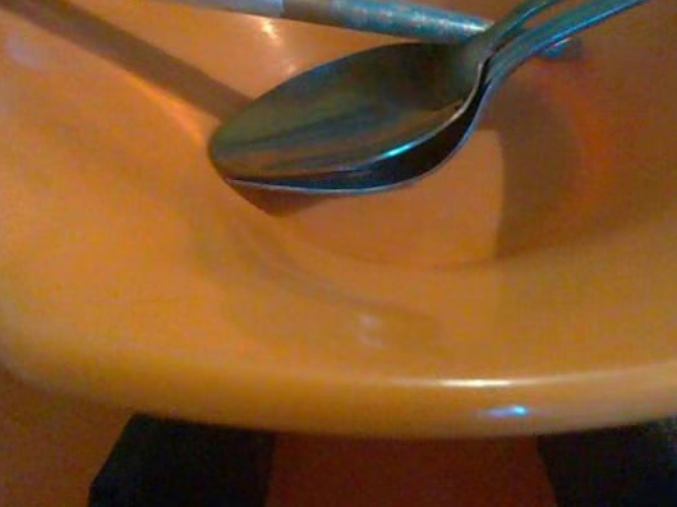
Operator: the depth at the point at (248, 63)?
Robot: 12.7 cm.
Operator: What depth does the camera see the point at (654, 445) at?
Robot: 6.0 cm.
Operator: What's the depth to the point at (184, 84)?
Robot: 11.8 cm.
